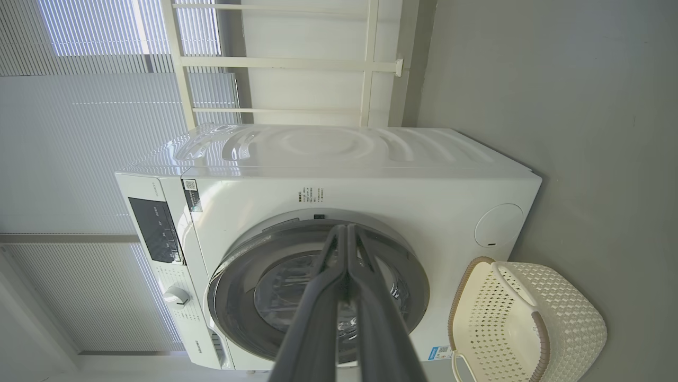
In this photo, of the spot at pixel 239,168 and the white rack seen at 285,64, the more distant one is the white rack seen at 285,64.
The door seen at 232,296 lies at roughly 0.508m from the camera.
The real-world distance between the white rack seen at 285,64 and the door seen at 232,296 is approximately 0.915m.
